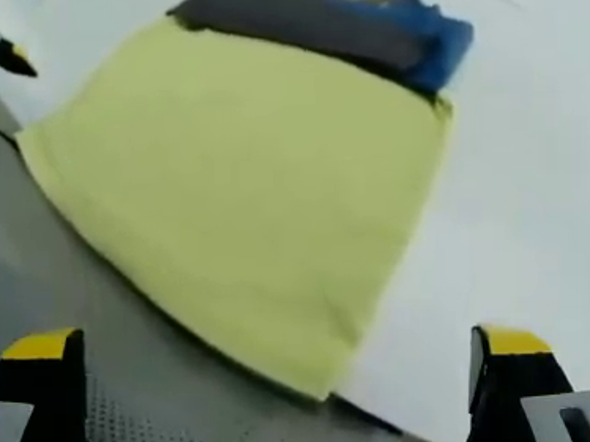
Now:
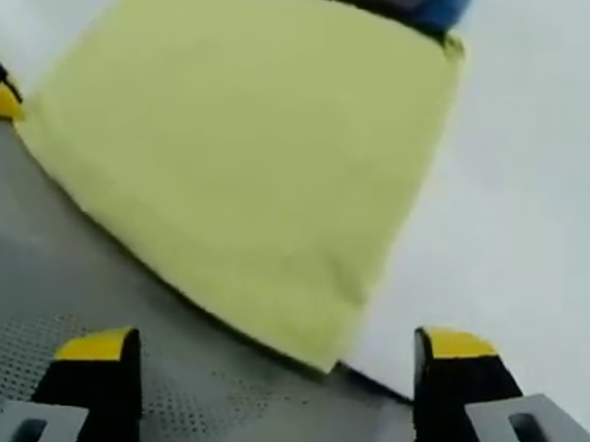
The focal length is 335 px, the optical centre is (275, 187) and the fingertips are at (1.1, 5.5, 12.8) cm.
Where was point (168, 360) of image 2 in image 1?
[164, 389]
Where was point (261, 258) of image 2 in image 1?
[260, 295]
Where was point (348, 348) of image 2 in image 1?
[343, 381]
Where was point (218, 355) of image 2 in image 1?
[215, 386]
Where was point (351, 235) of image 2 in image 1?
[345, 279]
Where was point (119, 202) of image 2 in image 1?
[121, 235]
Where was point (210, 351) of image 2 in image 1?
[207, 381]
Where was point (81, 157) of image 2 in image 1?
[86, 188]
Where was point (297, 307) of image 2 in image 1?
[294, 342]
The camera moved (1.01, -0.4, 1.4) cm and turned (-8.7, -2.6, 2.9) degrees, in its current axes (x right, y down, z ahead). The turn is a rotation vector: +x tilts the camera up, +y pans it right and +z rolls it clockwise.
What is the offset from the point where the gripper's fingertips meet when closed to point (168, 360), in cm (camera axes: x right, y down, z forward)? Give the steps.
Same point in image 1: (164, 389)
Lens distortion: too large to triangulate
Depth by eye ≈ 16.1 cm
Right of the camera ≈ -5.9 cm
Down from the camera ≈ 9.6 cm
From the fingertips = (right, down, depth) − fingertips = (-5.9, 9.6, 16.1) − (1.1, 5.5, 12.8) = (-7.0, 4.1, 3.3) cm
Would the fingertips close on that exact spot? no
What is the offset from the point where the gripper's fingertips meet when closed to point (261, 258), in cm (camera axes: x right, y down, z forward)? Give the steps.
Same point in image 1: (260, 295)
Lens distortion: small
With the camera's turn undone = (260, 295) rotated by (8.7, 2.6, -2.9) degrees = (280, 241)
Disparity in x = 280 − 261 = 19 px
Pixels from centre = 280 − 275 = 5 px
Depth = (focal length × move right − pixels from centre × move ahead) ÷ disparity = (335 × 1.01 − 5 × 1.4) ÷ 19 = (338.35 − 7) ÷ 19 = 331.35 ÷ 19 = 17.4 cm
Right of the camera = (x − centre x) × depth ÷ focal length = (261 − 275) × 17.4 ÷ 335 = -0.7 cm
Down from the camera = (y − centre y) × depth ÷ focal length = (258 − 187) × 17.4 ÷ 335 = 3.7 cm
From the fingertips = (right, down, depth) − fingertips = (-0.7, 3.7, 17.4) − (1.1, 5.5, 12.8) = (-1.8, -1.8, 4.6) cm
Would the fingertips close on that exact spot? no
